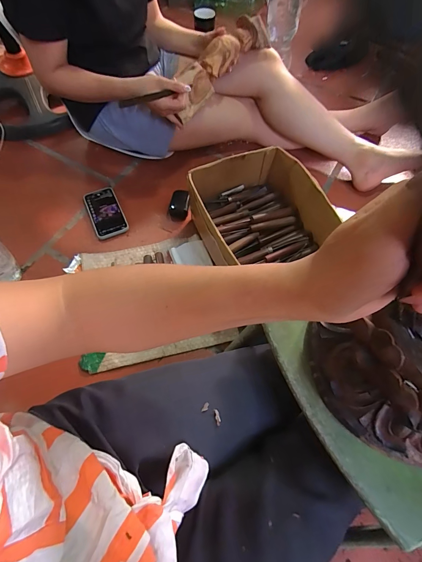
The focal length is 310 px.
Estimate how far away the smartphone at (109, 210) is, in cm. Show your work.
Opposite edges: (97, 190), (114, 237)
True span across the line of sight ~ 12.6 cm
Span in the image = sqrt((114 - 97)**2 + (237 - 190)**2) = 50 px
Depth = focal length * true span / span in the image = 310 * 12.6 / 50 = 78.1 cm
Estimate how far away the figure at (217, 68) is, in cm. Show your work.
Opposite edges: (178, 116), (267, 34)
True span across the line of sight ~ 28.5 cm
Span in the image = sqrt((267 - 178)**2 + (116 - 34)**2) = 121 px
Depth = focal length * true span / span in the image = 310 * 28.5 / 121 = 73.0 cm
